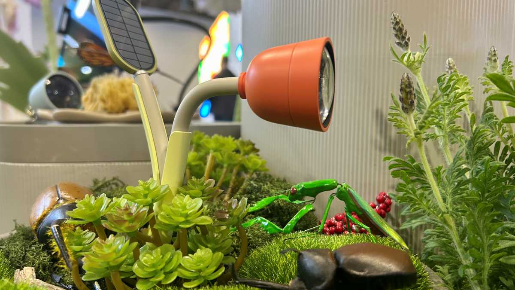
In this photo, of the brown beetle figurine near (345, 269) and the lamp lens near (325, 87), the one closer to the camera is the brown beetle figurine.
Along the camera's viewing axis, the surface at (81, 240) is 14.0 inches out.
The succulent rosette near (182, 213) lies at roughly 13.1 inches from the camera.
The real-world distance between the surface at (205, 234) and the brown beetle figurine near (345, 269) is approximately 5.0 inches.
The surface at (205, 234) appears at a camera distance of 14.7 inches.
